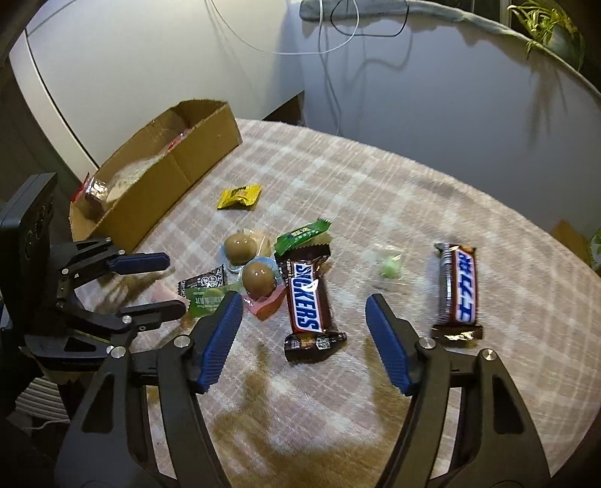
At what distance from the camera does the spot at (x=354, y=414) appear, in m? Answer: It's 0.12 metres away.
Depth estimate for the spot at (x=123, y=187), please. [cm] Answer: Depth: 24 centimetres.
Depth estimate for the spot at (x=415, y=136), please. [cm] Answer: The depth is 58 centimetres.
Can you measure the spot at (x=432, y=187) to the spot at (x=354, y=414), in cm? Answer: Around 21 centimetres, point to point.
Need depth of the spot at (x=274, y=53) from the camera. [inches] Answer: Depth: 19 inches.
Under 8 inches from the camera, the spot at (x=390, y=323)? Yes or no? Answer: yes
